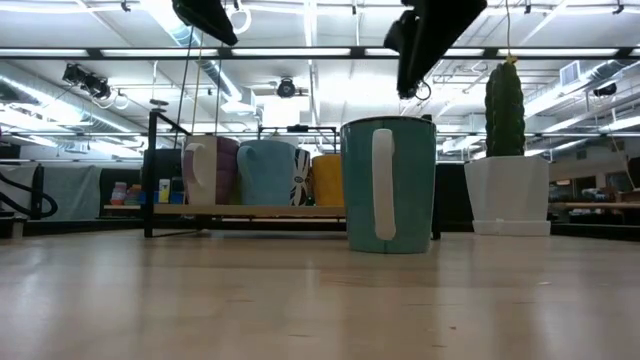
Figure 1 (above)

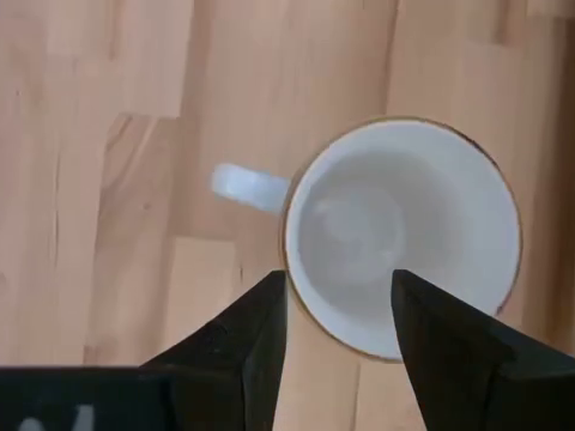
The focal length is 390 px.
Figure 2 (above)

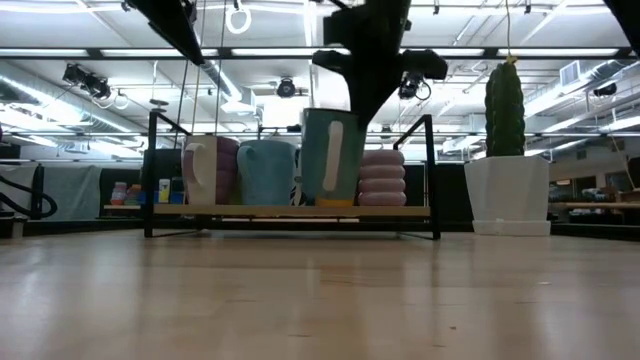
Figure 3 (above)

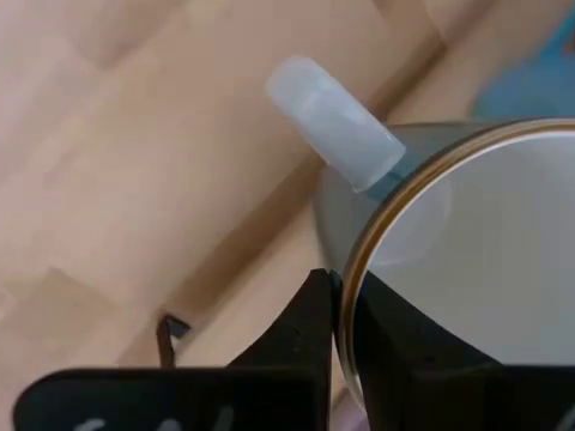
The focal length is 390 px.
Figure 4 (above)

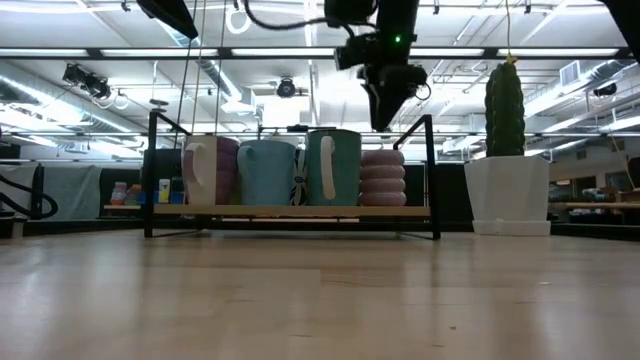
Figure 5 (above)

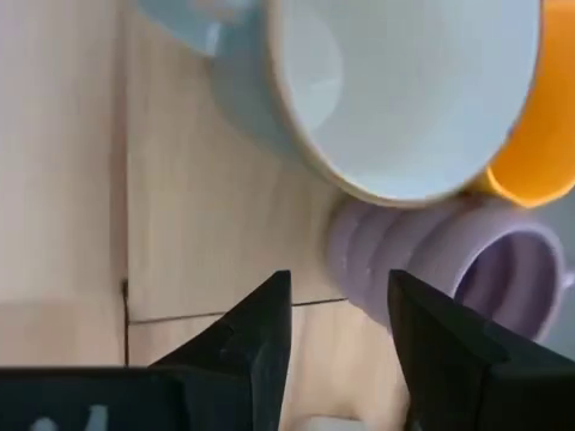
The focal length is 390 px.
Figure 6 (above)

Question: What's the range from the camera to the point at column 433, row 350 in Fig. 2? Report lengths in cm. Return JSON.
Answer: {"result_cm": 7.9}

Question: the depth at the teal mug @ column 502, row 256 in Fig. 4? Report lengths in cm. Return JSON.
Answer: {"result_cm": 12.2}

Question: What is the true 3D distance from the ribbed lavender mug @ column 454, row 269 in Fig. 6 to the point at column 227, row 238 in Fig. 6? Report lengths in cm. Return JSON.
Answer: {"result_cm": 12.5}

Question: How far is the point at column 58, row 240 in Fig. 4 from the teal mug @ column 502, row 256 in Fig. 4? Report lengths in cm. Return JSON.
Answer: {"result_cm": 22.4}

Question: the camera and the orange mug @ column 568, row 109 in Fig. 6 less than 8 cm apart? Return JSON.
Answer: {"result": false}

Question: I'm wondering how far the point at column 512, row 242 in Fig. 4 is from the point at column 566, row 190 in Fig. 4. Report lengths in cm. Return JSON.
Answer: {"result_cm": 2.3}

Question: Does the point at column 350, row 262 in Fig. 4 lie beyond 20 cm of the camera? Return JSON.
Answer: {"result": false}

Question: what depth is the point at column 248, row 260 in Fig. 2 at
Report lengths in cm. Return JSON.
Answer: {"result_cm": 26.2}

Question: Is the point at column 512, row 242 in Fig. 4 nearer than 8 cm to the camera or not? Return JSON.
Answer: {"result": false}

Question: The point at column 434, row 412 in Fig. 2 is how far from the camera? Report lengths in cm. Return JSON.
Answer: {"result_cm": 7.8}

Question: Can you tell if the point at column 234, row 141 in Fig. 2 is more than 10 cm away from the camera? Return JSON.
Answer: {"result": true}

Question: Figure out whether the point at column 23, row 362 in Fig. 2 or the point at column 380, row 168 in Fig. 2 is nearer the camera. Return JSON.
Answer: {"result": "point at column 380, row 168 in Fig. 2"}

